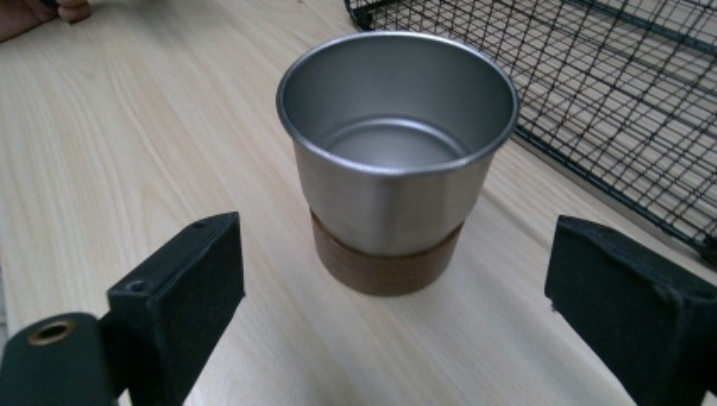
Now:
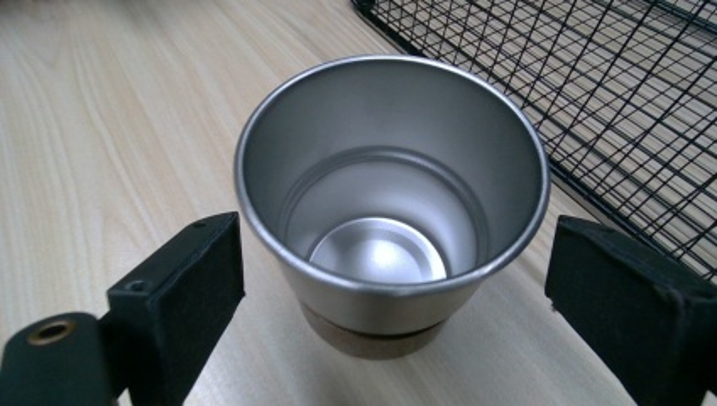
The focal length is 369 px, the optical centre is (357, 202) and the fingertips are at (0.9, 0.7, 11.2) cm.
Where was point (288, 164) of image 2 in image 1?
[310, 123]
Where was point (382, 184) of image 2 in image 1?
[386, 147]
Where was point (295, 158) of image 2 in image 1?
[316, 120]
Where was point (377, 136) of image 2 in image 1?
[382, 105]
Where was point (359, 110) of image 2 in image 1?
[367, 81]
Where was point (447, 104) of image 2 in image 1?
[438, 70]
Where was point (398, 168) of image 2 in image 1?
[399, 133]
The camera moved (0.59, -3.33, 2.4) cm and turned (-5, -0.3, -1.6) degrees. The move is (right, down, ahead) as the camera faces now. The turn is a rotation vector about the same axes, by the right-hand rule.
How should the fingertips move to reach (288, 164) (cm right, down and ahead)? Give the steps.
In image 1: (310, 123)
Lens distortion: small
With the camera's turn undone = (310, 123) rotated by (5, 0.3, 1.6) degrees = (314, 87)
Disparity in y = 87 - 164 = -77 px
Pixels from centre = 87 - 202 = -115 px
Depth = (focal length * move down - pixels from centre * move ahead) / disparity = (369 * (-3.33) - (-115) * 2.4) / (-77) = (-1228.77 - (-276)) / (-77) = -952.77 / (-77) = 12.4 cm
Right of the camera = (x - centre x) * depth / focal length = (288 - 357) * 12.4 / 369 = -2.3 cm
Down from the camera = (y - centre y) * depth / focal length = (164 - 202) * 12.4 / 369 = -1.3 cm
Offset = (right, down, depth) - fingertips = (-2.3, -1.3, 12.4) - (0.9, 0.7, 11.2) = (-3.2, -2.0, 1.2) cm
Would closing now pinch that exact spot? no
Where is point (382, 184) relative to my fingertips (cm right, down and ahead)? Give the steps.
In image 1: (386, 147)
Lens distortion: small
With the camera's turn undone = (386, 147) rotated by (5, 0.3, 1.6) degrees = (390, 114)
Disparity in y = 114 - 184 = -70 px
Pixels from centre = 114 - 202 = -88 px
Depth = (focal length * move down - pixels from centre * move ahead) / disparity = (369 * (-3.33) - (-88) * 2.4) / (-70) = (-1228.77 - (-211.2)) / (-70) = -1017.57 / (-70) = 14.5 cm
Right of the camera = (x - centre x) * depth / focal length = (382 - 357) * 14.5 / 369 = 1.0 cm
Down from the camera = (y - centre y) * depth / focal length = (184 - 202) * 14.5 / 369 = -0.7 cm
Offset = (right, down, depth) - fingertips = (1.0, -0.7, 14.5) - (0.9, 0.7, 11.2) = (0.1, -1.4, 3.3) cm
Would closing now pinch that exact spot? no
